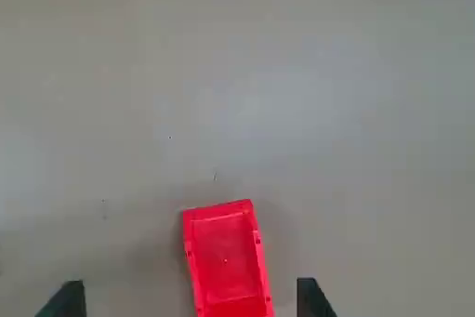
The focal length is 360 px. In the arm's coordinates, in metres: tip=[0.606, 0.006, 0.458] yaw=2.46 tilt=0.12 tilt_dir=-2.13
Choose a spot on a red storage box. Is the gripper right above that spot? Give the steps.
Red storage box: pixel (222, 235)
Where the gripper would land: (214, 188)
Error right in the picture ≈ 0.014 m
Error up in the picture ≈ -0.076 m
Picture right, in the arm's axes = (cos(yaw), sin(yaw)) = (cos(2.46), sin(2.46)) = (-0.777, 0.630)
Picture up, in the arm's axes = (-sin(yaw), cos(yaw)) = (-0.630, -0.777)
Move = error right × picture right + error up × picture up = 0.014 × (-0.777, 0.630) + (-0.076) × (-0.630, -0.777) = (0.037, 0.068) m
New position = tip + move = (0.606, 0.006) + (0.037, 0.068) = (0.643, 0.074) m
Distance to move = √(0.037² + 0.068²) = 0.077 m
Lined up (within 0.02 m)? 0.077 ≥ 0.02, so no
